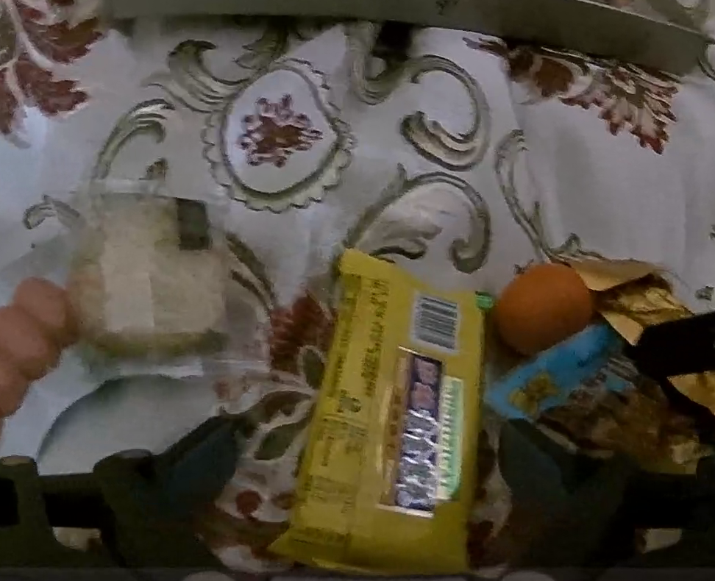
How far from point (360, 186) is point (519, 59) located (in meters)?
0.14

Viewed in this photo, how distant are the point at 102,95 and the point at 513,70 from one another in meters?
0.20

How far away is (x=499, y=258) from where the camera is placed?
8.37 inches

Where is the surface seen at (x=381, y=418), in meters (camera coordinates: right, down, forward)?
(0.007, 0.037, 0.156)

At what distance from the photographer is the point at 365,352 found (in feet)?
0.55

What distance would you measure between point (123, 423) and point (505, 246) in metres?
0.16

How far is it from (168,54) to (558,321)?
0.22 metres

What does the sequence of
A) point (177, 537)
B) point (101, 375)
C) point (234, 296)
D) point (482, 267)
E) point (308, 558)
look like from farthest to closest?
point (482, 267), point (234, 296), point (101, 375), point (308, 558), point (177, 537)

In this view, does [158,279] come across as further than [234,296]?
No

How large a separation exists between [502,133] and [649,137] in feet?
0.29

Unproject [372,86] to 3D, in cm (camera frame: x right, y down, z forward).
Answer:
(0.7, -9.7, 24.8)

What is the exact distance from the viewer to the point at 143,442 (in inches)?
5.84

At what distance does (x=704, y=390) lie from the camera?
16.2 centimetres

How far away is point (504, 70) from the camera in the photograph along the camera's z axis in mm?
246

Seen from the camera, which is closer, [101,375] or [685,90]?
[101,375]

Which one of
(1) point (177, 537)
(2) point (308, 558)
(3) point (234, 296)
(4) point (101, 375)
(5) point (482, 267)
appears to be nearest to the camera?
(1) point (177, 537)

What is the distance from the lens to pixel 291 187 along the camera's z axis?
7.83 inches

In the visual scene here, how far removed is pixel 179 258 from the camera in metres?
0.15

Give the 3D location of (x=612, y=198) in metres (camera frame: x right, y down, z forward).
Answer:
(0.120, -0.044, 0.236)

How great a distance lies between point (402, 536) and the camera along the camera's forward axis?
135 millimetres

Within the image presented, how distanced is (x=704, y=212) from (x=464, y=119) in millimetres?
143

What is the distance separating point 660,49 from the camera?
272mm

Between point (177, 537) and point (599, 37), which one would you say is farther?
point (599, 37)
